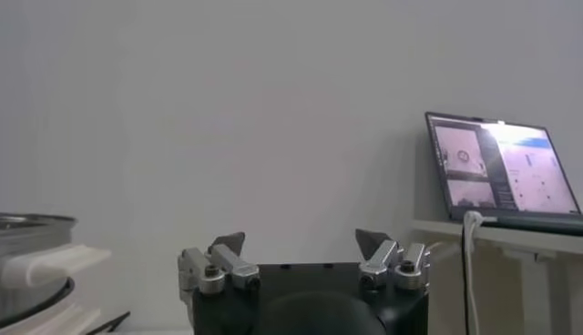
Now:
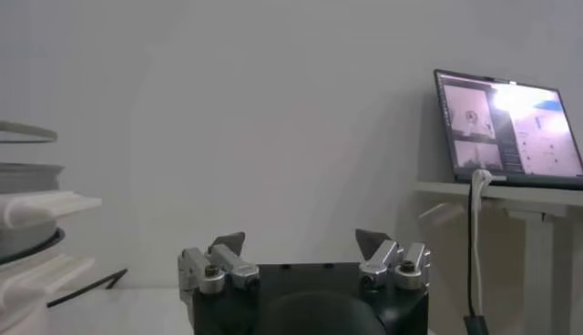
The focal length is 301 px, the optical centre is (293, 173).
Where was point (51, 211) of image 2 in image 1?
[68, 270]
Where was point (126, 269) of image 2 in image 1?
[129, 312]
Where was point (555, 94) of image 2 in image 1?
[543, 132]
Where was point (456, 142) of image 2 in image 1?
[449, 181]
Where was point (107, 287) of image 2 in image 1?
[108, 330]
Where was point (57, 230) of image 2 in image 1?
[68, 280]
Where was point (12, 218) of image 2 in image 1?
[32, 277]
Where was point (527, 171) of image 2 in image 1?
[521, 208]
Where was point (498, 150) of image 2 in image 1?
[491, 188]
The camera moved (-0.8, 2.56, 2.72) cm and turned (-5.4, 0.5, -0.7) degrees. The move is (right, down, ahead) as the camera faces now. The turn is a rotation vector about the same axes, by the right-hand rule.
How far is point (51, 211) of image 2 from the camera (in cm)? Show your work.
In image 1: (68, 270)
Lens distortion: small
Corrected for the turn = (68, 270) rotated by (5.4, -0.5, 0.7) degrees = (69, 237)
Disparity in y = 237 − 211 = 26 px
Pixels from centre = 237 − 173 = 64 px
Depth = (focal length × move down − pixels from centre × move ahead) / disparity = (301 × 2.56 − 64 × 2.72) / 26 = (770.56 − 174.08) / 26 = 596.48 / 26 = 22.9 cm
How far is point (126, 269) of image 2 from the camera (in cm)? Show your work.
In image 1: (129, 312)
Lens distortion: small
Corrected for the turn = (129, 312) rotated by (5.4, -0.5, 0.7) degrees = (130, 278)
Disparity in y = 278 − 269 = 9 px, too small to triangulate
Depth ≈ 54.7 cm
